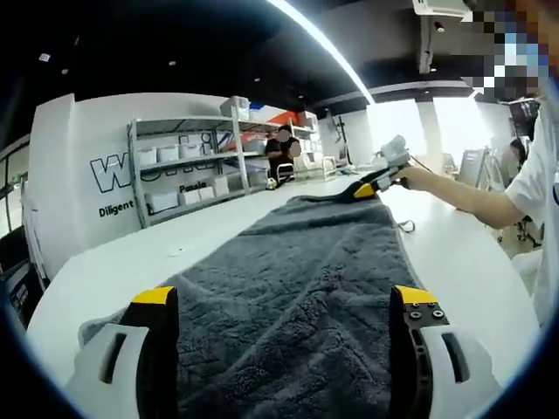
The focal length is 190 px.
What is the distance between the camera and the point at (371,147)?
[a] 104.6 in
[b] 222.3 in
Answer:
[b]
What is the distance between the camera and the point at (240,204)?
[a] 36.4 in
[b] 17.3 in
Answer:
[a]
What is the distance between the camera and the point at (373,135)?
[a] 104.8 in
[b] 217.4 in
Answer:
[b]
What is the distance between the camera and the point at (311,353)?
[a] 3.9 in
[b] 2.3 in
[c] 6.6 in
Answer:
[a]
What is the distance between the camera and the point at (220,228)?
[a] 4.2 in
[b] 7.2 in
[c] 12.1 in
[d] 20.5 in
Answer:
[d]
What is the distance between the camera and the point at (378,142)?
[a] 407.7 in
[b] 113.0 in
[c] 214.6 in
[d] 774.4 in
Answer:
[c]
